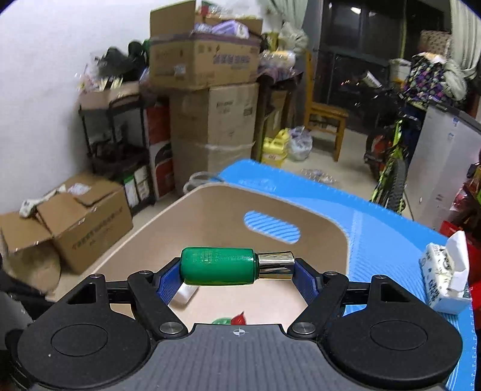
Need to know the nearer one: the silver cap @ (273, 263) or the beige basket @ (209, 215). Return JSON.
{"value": "silver cap"}
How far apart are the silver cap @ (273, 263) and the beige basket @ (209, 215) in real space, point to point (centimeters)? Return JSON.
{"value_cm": 20.5}
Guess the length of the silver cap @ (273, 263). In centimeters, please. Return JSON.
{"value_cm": 2.0}
